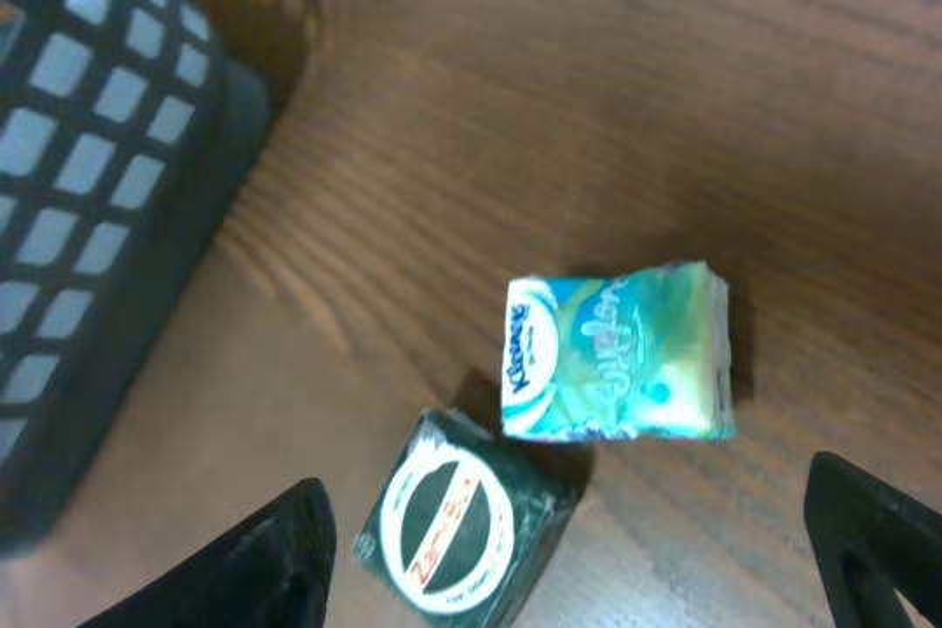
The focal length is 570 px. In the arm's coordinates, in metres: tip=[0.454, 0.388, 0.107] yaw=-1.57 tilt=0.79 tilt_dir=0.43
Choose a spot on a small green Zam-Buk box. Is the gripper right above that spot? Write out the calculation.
Small green Zam-Buk box: at (471, 513)
Going straight down, the gripper lands at: (679, 495)
Offset right in the image ≈ -0.067 m
Offset up in the image ≈ -0.007 m
Image right, in the arm's axes = (cos(yaw), sin(yaw)) = (cos(-1.57), sin(-1.57)) = (0.001, -1.000)
Image up, in the arm's axes = (-sin(yaw), cos(yaw)) = (1.000, 0.001)
Move = offset right × image right + offset up × image up = -0.067 × (0.001, -1.000) + (-0.007) × (1.000, 0.001) = (-0.007, 0.067) m
New position = tip + move = (0.454, 0.388) + (-0.007, 0.067) = (0.447, 0.455) m
Length of the move = √((-0.007)² + 0.067²) = 0.067 m
Lined up (within 0.02 m)? 0.067 ≥ 0.02, so no
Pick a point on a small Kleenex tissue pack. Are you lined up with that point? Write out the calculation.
Small Kleenex tissue pack: at (618, 358)
Going straight down, the gripper lands at: (679, 495)
Offset right in the image ≈ -0.009 m
Offset up in the image ≈ 0.041 m
Image right, in the arm's axes = (cos(yaw), sin(yaw)) = (cos(-1.57), sin(-1.57)) = (0.001, -1.000)
Image up, in the arm's axes = (-sin(yaw), cos(yaw)) = (1.000, 0.001)
Move = offset right × image right + offset up × image up = -0.009 × (0.001, -1.000) + 0.041 × (1.000, 0.001) = (0.041, 0.009) m
New position = tip + move = (0.454, 0.388) + (0.041, 0.009) = (0.495, 0.397) m
Length of the move = √(0.041² + 0.009²) = 0.042 m
Lined up (within 0.02 m)? 0.042 ≥ 0.02, so no
